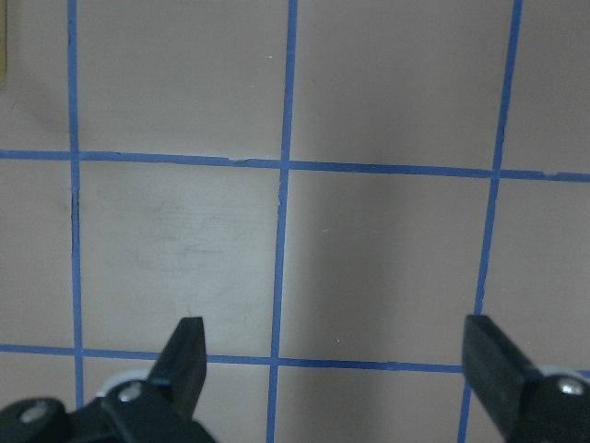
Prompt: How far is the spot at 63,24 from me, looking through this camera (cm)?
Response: Looks like 46.2 centimeters.

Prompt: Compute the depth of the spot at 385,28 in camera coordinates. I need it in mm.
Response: Estimated at 463 millimeters.

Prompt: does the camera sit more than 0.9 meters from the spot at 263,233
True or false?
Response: False

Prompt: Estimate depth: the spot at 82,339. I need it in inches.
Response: Around 20.3 inches.

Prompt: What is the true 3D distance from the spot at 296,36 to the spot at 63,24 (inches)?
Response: The distance is about 9.9 inches.

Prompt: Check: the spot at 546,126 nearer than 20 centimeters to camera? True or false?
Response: False

